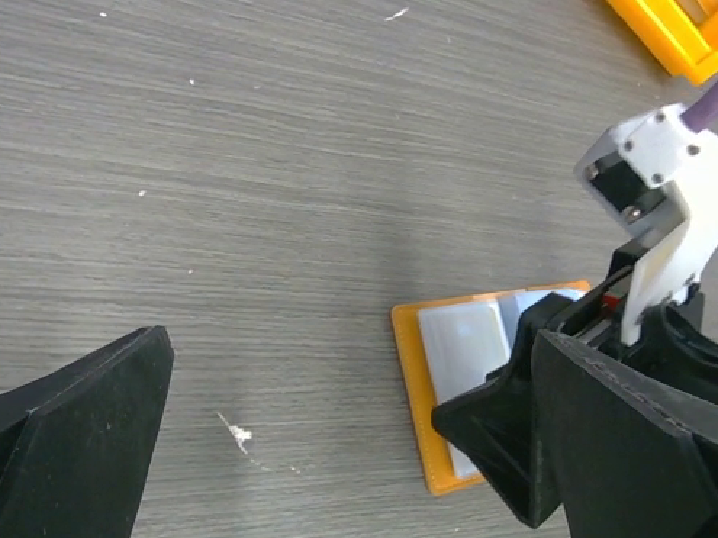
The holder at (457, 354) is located 21.5 centimeters from the end effector's fingertips.
